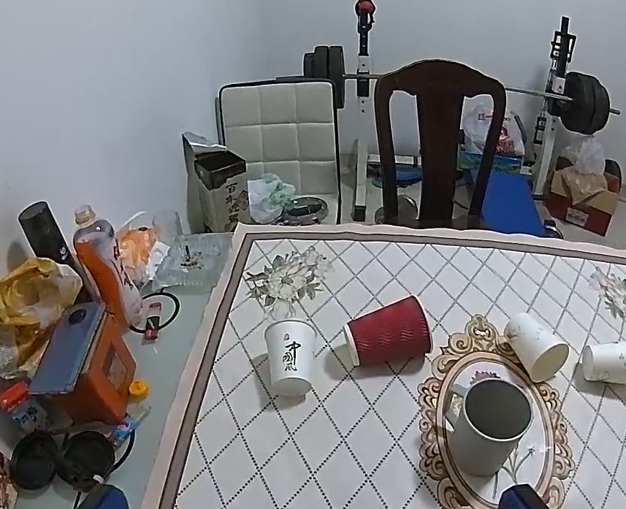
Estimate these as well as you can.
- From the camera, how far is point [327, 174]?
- 62.6in
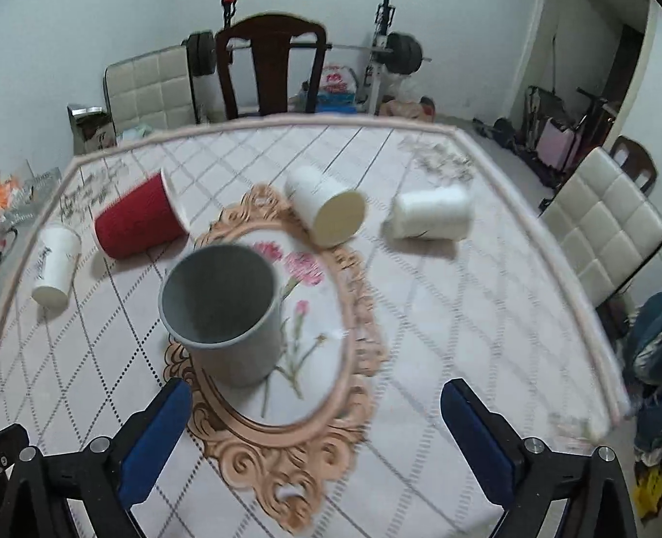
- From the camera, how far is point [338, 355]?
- 10.6in
